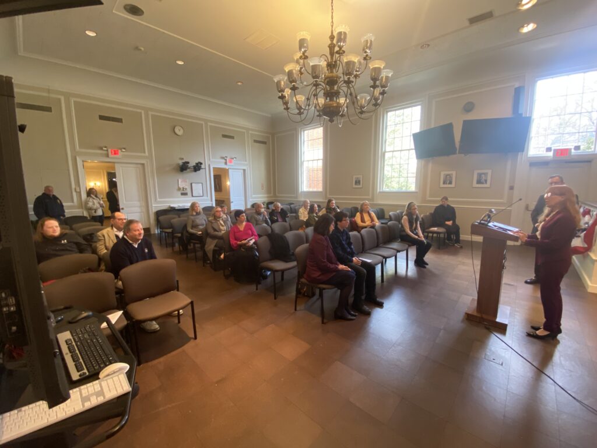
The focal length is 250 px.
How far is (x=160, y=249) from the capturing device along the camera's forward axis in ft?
19.6

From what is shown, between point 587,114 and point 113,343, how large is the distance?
8.99 meters

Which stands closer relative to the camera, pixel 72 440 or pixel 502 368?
pixel 72 440

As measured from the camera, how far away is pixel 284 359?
220 cm

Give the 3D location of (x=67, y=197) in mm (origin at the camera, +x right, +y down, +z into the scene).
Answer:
(-5751, -662, 6117)

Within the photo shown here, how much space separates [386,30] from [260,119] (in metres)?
6.61

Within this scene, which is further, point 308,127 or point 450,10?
point 308,127

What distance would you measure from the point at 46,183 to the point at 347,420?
787 centimetres

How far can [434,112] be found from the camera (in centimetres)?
671

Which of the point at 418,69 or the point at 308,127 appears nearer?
the point at 418,69

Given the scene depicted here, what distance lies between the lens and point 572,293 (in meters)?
3.38

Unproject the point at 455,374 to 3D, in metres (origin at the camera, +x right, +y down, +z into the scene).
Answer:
(1.28, 1.23, 2.01)

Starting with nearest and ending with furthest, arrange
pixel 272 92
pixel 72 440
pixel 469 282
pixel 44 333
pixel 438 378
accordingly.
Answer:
pixel 44 333 < pixel 72 440 < pixel 438 378 < pixel 469 282 < pixel 272 92

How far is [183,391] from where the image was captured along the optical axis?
6.17ft

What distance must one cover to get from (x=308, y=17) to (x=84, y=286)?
4855 mm

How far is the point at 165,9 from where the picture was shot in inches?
152

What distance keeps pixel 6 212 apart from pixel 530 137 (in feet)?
27.0

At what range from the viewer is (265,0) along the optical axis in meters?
3.70

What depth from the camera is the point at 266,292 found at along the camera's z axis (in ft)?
11.7

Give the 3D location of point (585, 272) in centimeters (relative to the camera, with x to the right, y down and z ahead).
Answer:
(435, 74, 371)

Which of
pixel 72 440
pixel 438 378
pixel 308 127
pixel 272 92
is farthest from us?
pixel 308 127

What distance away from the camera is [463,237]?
21.8ft

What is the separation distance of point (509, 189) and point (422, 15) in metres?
4.49
